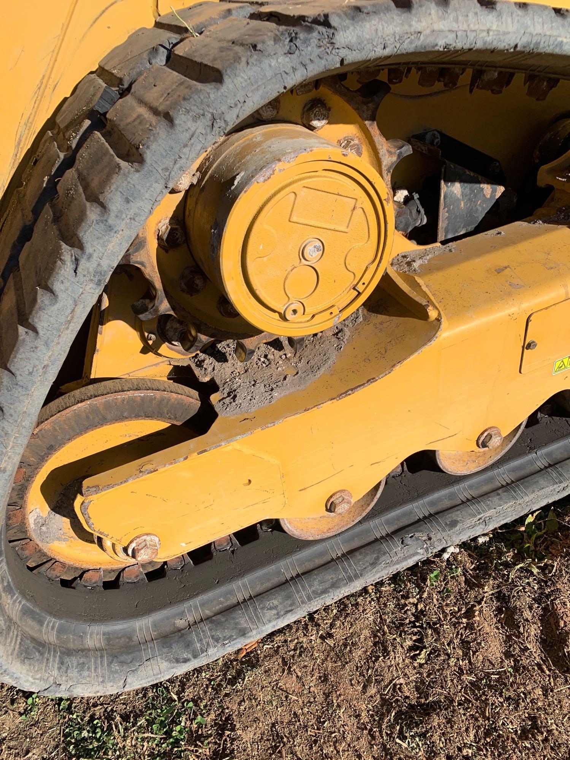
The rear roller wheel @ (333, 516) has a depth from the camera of 4.1 ft.
